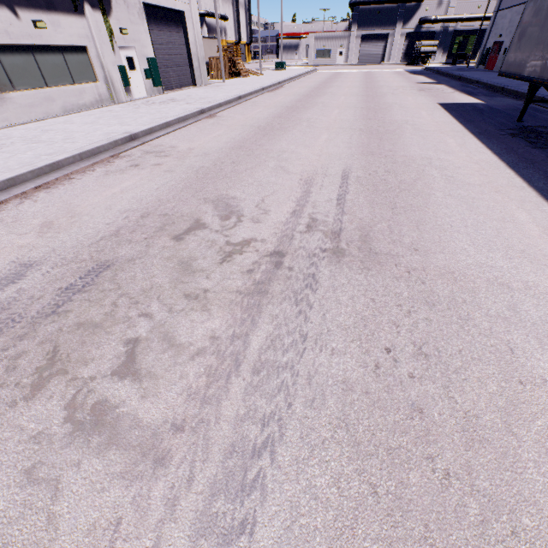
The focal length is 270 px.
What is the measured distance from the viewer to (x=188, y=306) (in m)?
3.04

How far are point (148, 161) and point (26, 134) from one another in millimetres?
5308

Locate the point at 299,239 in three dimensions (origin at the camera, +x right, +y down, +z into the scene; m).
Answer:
(0.38, -0.52, 4.07)

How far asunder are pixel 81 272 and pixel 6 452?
2145mm

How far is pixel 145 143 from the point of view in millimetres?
8812

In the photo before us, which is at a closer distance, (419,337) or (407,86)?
(419,337)

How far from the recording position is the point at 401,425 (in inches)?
79.4

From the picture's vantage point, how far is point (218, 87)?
20484 mm

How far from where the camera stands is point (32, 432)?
2037mm

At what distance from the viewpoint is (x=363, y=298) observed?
3068mm

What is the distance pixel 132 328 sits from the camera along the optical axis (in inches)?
110

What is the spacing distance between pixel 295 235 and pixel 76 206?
421 centimetres

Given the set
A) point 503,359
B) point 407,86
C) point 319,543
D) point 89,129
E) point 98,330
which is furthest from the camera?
point 407,86

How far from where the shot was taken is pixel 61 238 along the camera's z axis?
425 cm

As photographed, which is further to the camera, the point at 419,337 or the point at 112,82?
the point at 112,82

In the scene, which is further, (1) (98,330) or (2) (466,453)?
(1) (98,330)

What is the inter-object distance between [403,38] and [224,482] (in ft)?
234

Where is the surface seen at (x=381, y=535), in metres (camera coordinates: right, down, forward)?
(0.61, 1.49, 1.56)

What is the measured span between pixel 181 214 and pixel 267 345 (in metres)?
3.19

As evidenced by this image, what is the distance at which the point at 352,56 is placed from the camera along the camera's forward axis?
5444 centimetres

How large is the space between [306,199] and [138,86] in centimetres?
1800

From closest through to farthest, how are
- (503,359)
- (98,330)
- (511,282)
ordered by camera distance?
(503,359), (98,330), (511,282)

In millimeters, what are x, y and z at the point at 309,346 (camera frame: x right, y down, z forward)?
(335, 682, 2584)
